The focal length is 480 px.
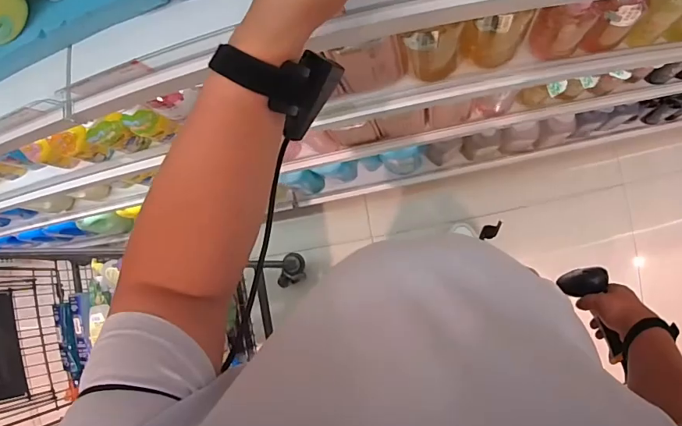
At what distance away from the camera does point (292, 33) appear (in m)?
0.296

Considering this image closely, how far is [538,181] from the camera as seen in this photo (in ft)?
4.342

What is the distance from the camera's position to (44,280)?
3.466ft

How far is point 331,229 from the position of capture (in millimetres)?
1421

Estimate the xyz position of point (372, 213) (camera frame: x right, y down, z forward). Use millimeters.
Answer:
(93, 3, 1404)

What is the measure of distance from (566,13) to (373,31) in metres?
0.286

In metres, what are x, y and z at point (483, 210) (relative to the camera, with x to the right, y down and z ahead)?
(0.424, -0.004, 1.385)

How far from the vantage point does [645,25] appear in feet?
1.817

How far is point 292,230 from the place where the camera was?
1.402m

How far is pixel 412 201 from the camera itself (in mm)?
1415

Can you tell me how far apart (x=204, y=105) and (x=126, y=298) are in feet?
0.476

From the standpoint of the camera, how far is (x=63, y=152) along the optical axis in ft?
2.334

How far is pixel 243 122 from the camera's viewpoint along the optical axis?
29.9 centimetres

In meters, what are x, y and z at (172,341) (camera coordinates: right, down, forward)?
(-0.104, 0.080, 0.278)
